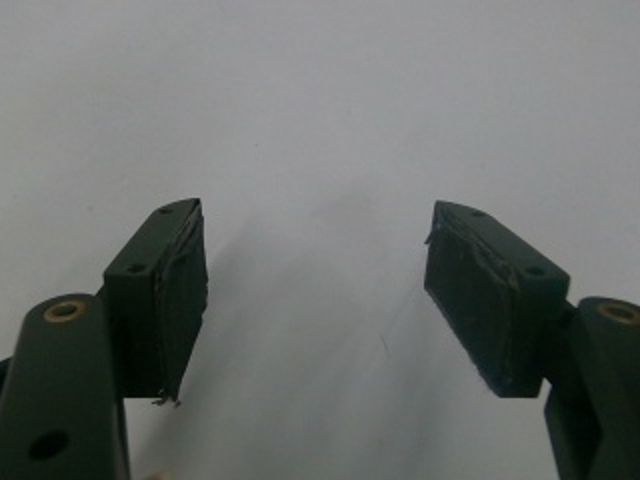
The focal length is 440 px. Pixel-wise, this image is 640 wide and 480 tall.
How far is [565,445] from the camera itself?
0.068 metres

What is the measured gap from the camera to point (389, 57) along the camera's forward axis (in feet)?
0.490

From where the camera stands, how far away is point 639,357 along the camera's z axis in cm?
6.4

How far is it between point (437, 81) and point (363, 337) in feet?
0.293

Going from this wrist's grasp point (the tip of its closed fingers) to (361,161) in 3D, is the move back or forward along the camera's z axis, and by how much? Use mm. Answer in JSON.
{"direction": "forward", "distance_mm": 32}

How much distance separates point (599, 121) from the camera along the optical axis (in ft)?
0.507

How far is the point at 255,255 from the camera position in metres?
0.128

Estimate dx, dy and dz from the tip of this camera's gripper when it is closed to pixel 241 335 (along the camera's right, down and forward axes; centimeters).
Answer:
(-2.0, 3.1, 1.4)

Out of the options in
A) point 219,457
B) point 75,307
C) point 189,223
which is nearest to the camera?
point 75,307

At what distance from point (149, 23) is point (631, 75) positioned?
0.169 metres

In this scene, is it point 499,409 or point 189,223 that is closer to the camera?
point 189,223

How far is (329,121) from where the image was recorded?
0.462 ft

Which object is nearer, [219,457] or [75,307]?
[75,307]

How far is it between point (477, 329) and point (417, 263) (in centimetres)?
4.8

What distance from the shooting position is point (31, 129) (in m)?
0.127

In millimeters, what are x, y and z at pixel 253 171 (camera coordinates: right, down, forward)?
(-21, -21, 133)

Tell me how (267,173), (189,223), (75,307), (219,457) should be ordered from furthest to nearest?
(267,173), (219,457), (189,223), (75,307)

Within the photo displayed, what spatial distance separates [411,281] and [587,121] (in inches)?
3.37

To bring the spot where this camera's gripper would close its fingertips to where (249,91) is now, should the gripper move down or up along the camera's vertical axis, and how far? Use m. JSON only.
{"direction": "up", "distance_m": 0.044}

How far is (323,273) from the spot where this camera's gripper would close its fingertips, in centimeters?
2.6

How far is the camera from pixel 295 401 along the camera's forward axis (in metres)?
0.120

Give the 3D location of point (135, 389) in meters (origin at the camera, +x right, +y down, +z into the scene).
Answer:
(-0.032, 0.026, 0.074)

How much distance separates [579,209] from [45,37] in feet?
0.598

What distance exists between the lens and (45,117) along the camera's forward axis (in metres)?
0.128

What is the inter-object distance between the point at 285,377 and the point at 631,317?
3.18 inches

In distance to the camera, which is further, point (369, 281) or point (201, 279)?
point (369, 281)

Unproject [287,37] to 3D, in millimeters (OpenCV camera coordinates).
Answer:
(-11, -69, 146)
